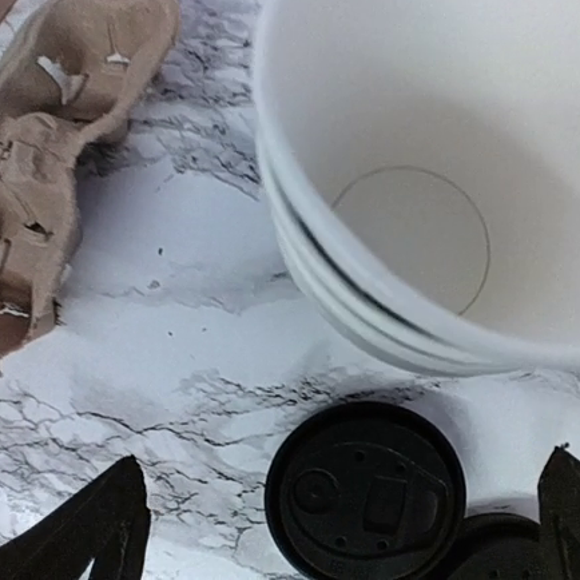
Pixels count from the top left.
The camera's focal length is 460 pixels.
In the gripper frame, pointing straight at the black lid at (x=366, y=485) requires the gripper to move down.
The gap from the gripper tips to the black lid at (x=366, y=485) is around 9 cm.
